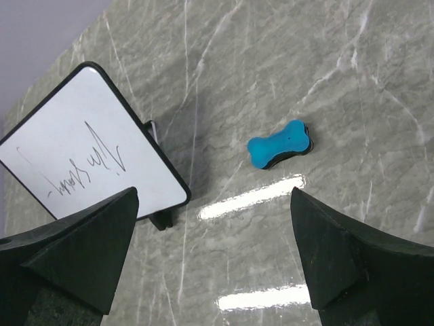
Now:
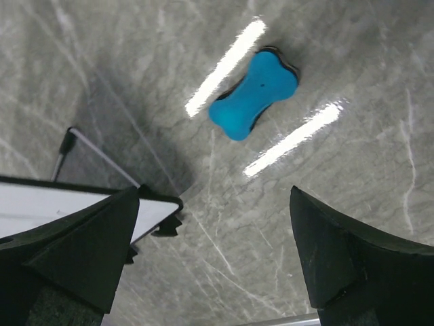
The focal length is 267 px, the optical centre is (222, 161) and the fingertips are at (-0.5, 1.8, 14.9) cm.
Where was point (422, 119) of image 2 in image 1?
[376, 205]
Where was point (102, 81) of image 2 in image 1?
[195, 103]
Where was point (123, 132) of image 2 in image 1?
[183, 138]
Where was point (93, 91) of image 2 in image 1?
[185, 106]
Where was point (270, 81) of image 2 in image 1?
[294, 137]
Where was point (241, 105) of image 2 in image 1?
[270, 145]
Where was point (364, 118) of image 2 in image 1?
[340, 191]
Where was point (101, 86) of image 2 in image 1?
[192, 105]
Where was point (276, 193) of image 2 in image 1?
[258, 227]
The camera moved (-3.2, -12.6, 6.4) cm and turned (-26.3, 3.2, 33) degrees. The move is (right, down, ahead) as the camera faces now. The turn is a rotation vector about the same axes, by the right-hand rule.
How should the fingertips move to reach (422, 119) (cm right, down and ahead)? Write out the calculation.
Match in image 1: (376, 205)
Lens distortion: small
Corrected for the turn = (376, 205) rotated by (26.3, -3.2, -33) degrees = (335, -9)
Disparity in y = -9 - 119 = -128 px
Pixels from centre = -9 - 161 = -170 px
Depth = (focal length * move down - pixels from centre * move ahead) / disparity = (267 * (-12.6) - (-170) * 6.4) / (-128) = (-3364.2 - (-1088)) / (-128) = -2276.2 / (-128) = 17.8 cm
Right of the camera ~ 13.5 cm
Down from the camera ~ -2.9 cm
Offset = (right, down, depth) - fingertips = (13.5, -2.9, 17.8) - (-0.5, 1.8, 14.9) = (14.0, -4.7, 2.9) cm
Is that point where the fingertips would close? no
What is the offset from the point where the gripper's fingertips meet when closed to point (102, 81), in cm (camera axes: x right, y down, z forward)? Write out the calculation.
Match in image 1: (195, 103)
Lens distortion: small
Corrected for the turn = (195, 103) rotated by (26.3, -3.2, -33) degrees = (99, -7)
Disparity in y = -7 - 81 = -88 px
Pixels from centre = -7 - 161 = -168 px
Depth = (focal length * move down - pixels from centre * move ahead) / disparity = (267 * (-12.6) - (-168) * 6.4) / (-88) = (-3364.2 - (-1075.2)) / (-88) = -2289 / (-88) = 26.0 cm
Right of the camera = (x - centre x) * depth / focal length = (102 - 222) * 26.0 / 267 = -11.7 cm
Down from the camera = (y - centre y) * depth / focal length = (81 - 161) * 26.0 / 267 = -7.8 cm
Offset = (right, down, depth) - fingertips = (-11.7, -7.8, 26.0) - (-0.5, 1.8, 14.9) = (-11.2, -9.6, 11.1) cm
Is that point where the fingertips would close? no
